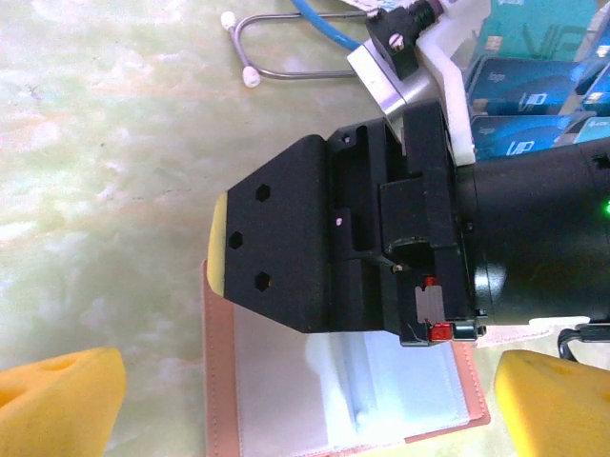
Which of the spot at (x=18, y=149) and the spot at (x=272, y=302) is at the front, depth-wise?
the spot at (x=272, y=302)
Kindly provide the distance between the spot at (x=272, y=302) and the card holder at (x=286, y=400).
10.9 centimeters
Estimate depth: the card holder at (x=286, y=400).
19.4 centimeters
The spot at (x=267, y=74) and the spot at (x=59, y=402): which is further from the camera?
the spot at (x=267, y=74)
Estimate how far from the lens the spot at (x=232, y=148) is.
24.4 centimeters
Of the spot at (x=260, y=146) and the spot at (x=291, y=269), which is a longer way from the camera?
the spot at (x=260, y=146)
